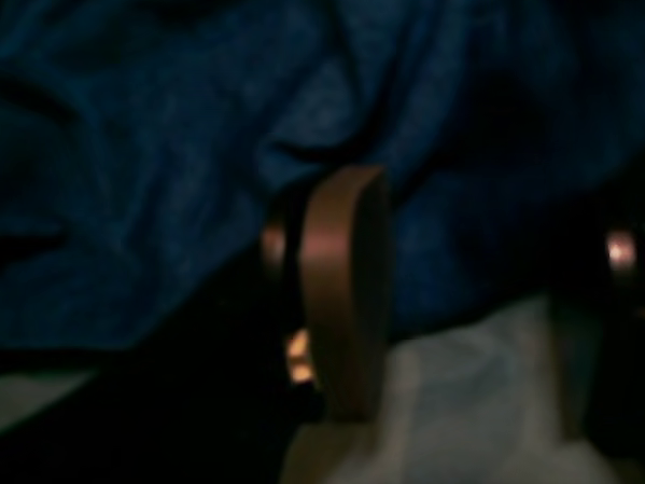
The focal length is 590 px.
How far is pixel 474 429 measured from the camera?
10.6 cm

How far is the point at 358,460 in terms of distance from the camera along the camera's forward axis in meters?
0.123

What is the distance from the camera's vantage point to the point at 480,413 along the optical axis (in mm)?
106

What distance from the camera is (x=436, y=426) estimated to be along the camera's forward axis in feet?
0.366

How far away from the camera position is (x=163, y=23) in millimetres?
159

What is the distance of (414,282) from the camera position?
10.2 cm

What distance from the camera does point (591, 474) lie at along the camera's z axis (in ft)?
0.305

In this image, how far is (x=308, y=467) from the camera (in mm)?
132

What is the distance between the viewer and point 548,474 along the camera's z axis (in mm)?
98
